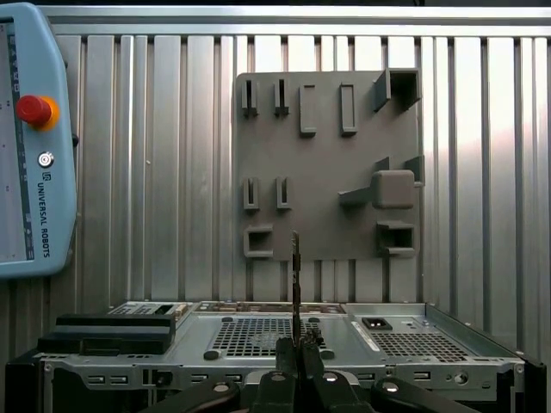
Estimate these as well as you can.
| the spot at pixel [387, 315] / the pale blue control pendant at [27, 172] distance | 0.422 m |
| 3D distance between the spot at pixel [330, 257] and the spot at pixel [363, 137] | 0.144 m |
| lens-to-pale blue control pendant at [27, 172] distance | 0.360 m |
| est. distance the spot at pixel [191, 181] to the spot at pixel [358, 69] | 0.236 m |
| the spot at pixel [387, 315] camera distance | 0.381 m |
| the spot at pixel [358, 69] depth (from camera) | 0.400 m |
